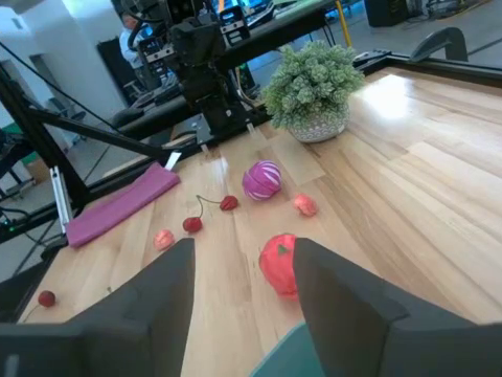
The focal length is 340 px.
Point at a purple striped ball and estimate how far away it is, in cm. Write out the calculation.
Pixel: (259, 177)
Edges: (246, 195), (277, 167)
Span in pixels = sqrt((277 - 246)**2 + (195 - 167)**2) = 42 px
Actual span ~ 5.5 cm
Distance = focal length * actual span / span in pixels = 340 * 5.5 / 42 = 44.5 cm
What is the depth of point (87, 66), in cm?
483.0
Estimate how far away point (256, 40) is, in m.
0.941
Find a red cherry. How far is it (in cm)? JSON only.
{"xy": [46, 296], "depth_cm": 46.1}
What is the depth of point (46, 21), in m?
4.553
